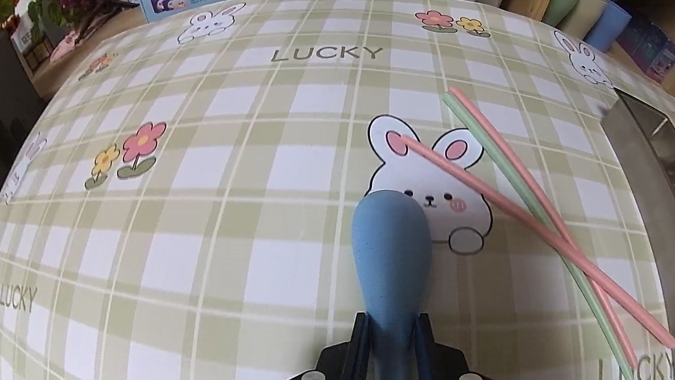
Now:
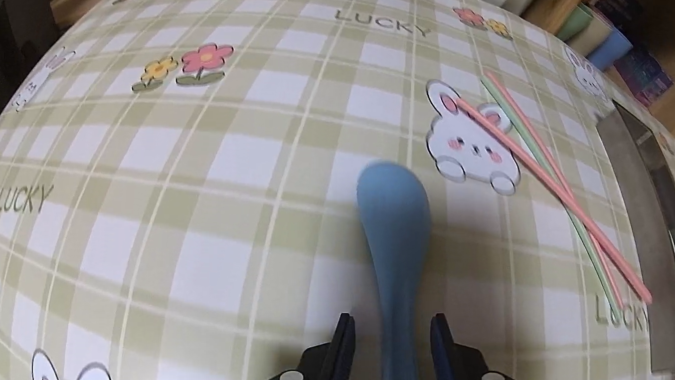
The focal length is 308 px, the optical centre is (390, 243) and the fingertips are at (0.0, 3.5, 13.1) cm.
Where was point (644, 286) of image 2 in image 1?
[666, 328]
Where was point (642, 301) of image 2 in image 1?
[664, 346]
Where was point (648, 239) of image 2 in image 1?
[671, 265]
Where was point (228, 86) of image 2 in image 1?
[158, 174]
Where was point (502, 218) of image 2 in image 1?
[462, 290]
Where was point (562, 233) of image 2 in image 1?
[552, 289]
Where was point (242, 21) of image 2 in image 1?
[178, 88]
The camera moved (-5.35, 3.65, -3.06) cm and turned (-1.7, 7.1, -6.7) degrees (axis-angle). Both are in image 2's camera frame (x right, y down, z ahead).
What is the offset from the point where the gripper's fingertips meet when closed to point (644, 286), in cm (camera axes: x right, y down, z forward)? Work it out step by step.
Match in image 1: (666, 328)
Lens distortion: large, but it mostly cancels out here
With the camera's turn undone = (666, 328) rotated by (1.7, -7.1, 6.7) degrees = (592, 337)
Disparity in x = 592 − 644 = -52 px
Pixels from centre = 592 − 390 = 202 px
Depth = (focal length × move right − pixels from centre × move ahead) ÷ disparity = (308 × (-5.35) − 202 × (-3.06)) ÷ (-52) = (-1647.8 − (-618.12)) ÷ (-52) = -1029.68 ÷ (-52) = 19.8 cm
Right of the camera ≈ 22.1 cm
Down from the camera ≈ 3.8 cm
From the fingertips = (right, down, depth) − fingertips = (22.1, 3.8, 19.8) − (0.0, 3.5, 13.1) = (22.1, 0.3, 6.7) cm
Between the fingers? no
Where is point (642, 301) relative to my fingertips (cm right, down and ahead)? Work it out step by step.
Match in image 1: (664, 346)
Lens distortion: large, but it mostly cancels out here
With the camera's turn undone = (664, 346) rotated by (1.7, -7.1, 6.7) degrees = (588, 353)
Disparity in x = 588 − 642 = -54 px
Pixels from centre = 588 − 390 = 198 px
Depth = (focal length × move right − pixels from centre × move ahead) ÷ disparity = (308 × (-5.35) − 198 × (-3.06)) ÷ (-54) = (-1647.8 − (-605.88)) ÷ (-54) = -1041.92 ÷ (-54) = 19.3 cm
Right of the camera ≈ 21.6 cm
Down from the camera ≈ 5.0 cm
From the fingertips = (right, down, depth) − fingertips = (21.6, 5.0, 19.3) − (0.0, 3.5, 13.1) = (21.6, 1.5, 6.2) cm
Between the fingers? no
